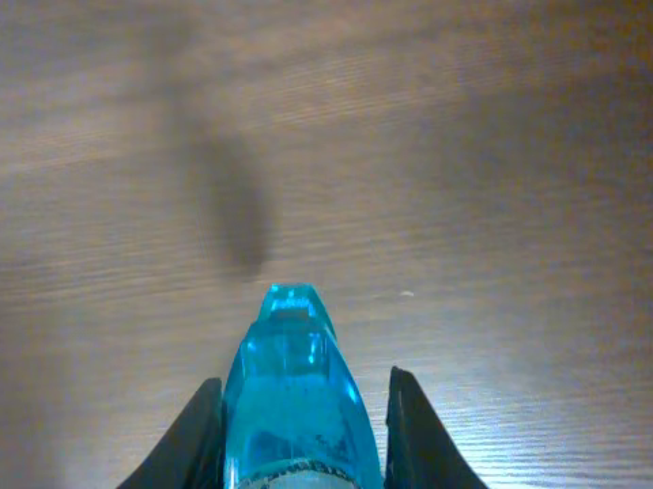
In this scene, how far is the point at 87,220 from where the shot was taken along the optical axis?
0.31 m

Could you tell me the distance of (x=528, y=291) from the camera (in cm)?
31.3

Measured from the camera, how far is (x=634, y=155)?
0.31m

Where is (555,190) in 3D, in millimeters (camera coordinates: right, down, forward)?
(153, -36, 313)

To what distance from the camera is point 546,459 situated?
0.31 m

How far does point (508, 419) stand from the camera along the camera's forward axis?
31.3 cm

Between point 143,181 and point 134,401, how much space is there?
0.536 feet

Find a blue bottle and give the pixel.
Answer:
(290, 367)

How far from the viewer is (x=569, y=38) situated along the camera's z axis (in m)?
0.31

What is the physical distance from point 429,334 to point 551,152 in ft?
0.49

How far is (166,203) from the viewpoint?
0.31m

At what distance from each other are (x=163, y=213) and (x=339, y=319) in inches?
5.83

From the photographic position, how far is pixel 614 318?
313 millimetres

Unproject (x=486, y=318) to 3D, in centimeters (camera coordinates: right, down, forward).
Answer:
(10.7, 5.0, 31.3)

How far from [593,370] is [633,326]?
3.8cm
